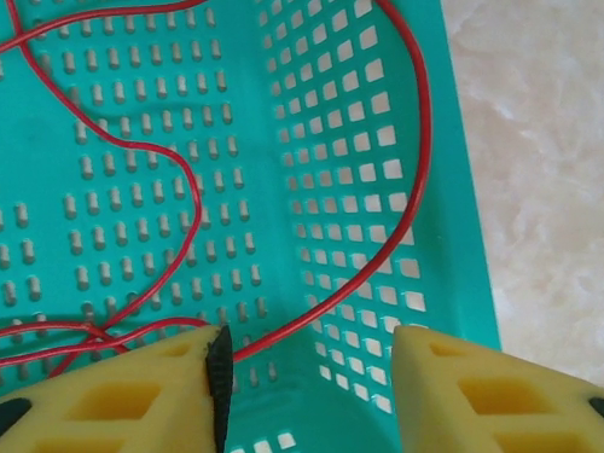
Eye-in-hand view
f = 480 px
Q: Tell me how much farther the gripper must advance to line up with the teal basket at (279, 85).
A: 0.13 m
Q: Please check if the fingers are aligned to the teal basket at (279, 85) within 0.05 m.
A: yep
